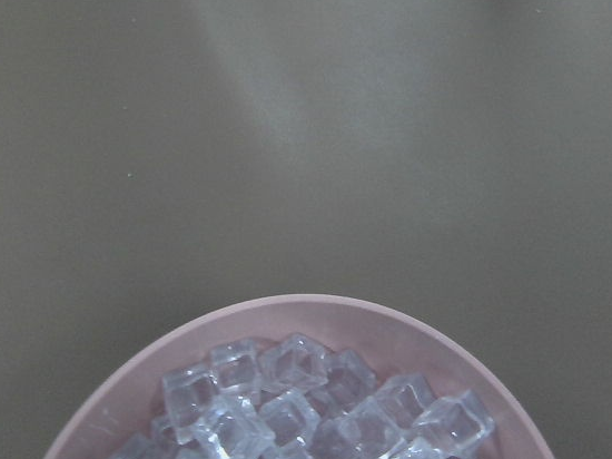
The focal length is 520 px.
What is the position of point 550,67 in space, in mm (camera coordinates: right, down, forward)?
(193, -128, 404)

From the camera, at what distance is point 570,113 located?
38.5 centimetres

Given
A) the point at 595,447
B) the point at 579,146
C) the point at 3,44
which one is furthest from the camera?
the point at 3,44

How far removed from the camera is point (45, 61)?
0.39m

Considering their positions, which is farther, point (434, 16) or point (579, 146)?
point (434, 16)

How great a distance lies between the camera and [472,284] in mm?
324

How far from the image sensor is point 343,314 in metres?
0.23

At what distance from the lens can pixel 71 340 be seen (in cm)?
30.3

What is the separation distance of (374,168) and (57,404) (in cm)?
24.1

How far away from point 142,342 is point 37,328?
0.06 meters

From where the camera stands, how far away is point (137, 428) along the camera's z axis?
22.2 cm

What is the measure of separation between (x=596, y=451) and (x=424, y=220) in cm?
16.7

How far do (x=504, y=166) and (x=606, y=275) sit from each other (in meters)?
0.10

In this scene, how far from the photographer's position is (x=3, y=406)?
28.7 cm

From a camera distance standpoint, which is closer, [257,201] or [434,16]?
[257,201]

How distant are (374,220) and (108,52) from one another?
9.43 inches

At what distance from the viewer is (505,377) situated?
29.9 cm

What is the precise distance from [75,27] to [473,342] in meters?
0.37

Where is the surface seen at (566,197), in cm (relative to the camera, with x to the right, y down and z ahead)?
(18.1, -2.2, 35.3)

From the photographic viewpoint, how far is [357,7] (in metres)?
0.43

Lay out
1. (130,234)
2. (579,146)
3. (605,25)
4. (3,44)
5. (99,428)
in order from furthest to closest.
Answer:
(605,25) → (3,44) → (579,146) → (130,234) → (99,428)

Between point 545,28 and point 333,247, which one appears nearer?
point 333,247

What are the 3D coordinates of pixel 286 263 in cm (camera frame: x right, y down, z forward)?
(-1.2, 2.1, 32.7)
